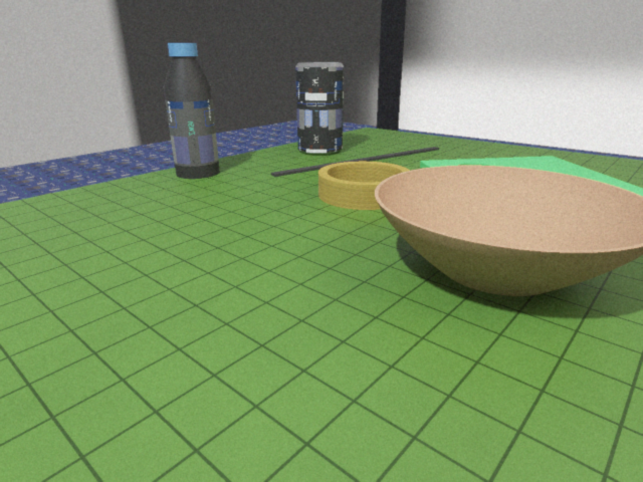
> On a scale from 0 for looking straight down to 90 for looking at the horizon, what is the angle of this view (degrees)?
67°
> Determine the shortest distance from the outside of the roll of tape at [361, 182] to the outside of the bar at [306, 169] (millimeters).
68 mm
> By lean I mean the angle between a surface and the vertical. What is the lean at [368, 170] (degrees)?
0°
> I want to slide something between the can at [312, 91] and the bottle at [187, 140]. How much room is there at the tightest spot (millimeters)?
135 mm
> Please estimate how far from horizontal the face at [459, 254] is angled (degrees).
54°
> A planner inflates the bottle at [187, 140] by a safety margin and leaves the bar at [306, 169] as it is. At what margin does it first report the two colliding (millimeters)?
65 mm
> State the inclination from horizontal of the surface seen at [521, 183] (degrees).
55°
